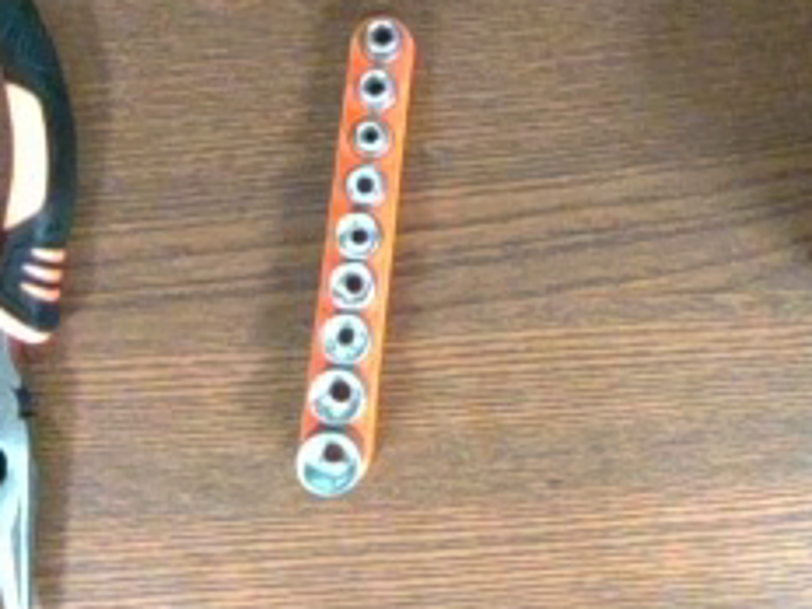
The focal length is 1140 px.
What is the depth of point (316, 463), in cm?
27.6
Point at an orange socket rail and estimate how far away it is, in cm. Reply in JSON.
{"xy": [379, 78], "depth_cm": 29.2}
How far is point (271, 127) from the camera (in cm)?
30.4
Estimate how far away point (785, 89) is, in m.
0.311
